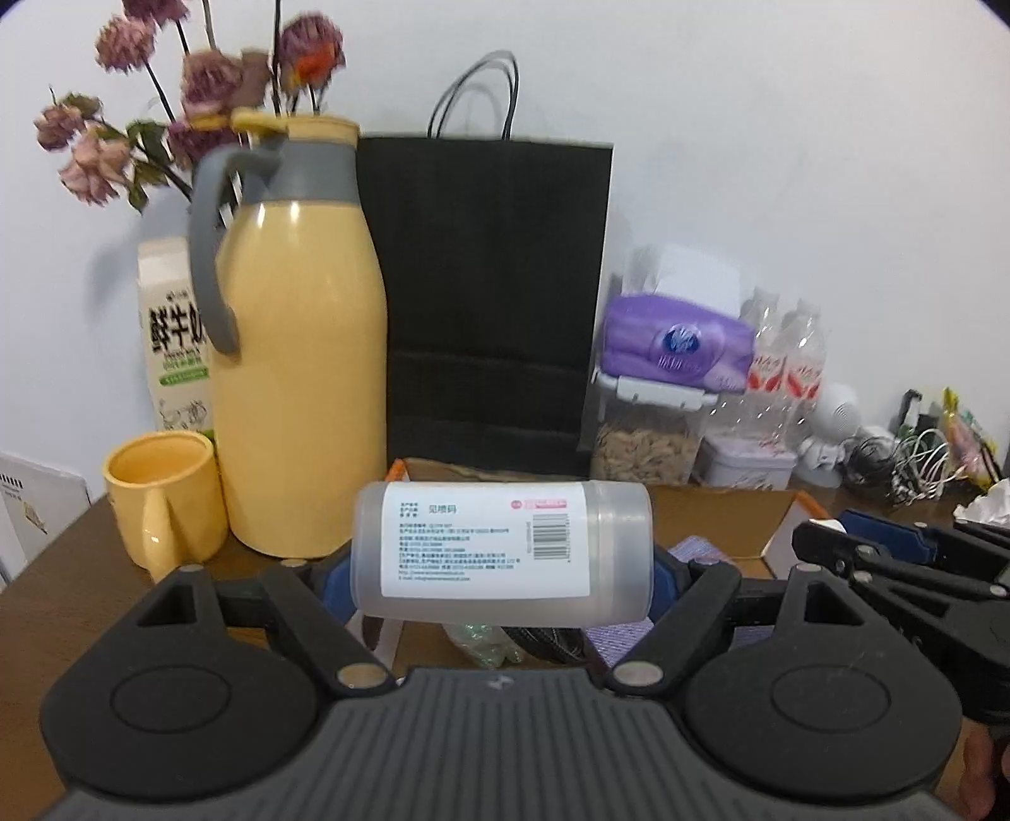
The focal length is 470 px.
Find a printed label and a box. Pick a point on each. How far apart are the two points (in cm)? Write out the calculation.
Printed label: pixel (450, 540), depth ≈ 11.1 cm
Box: pixel (177, 343), depth ≈ 34.5 cm
Gap in the image plane ≈ 29.5 cm
Depth gap = 34.5 - 11.1 = 23.4 cm
Distance = √(gap in the image plane² + depth gap²) = √(29.5² + 23.4²) = 37.7 cm
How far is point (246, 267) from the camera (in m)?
0.25
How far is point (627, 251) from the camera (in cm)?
48.4
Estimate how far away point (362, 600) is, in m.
0.11
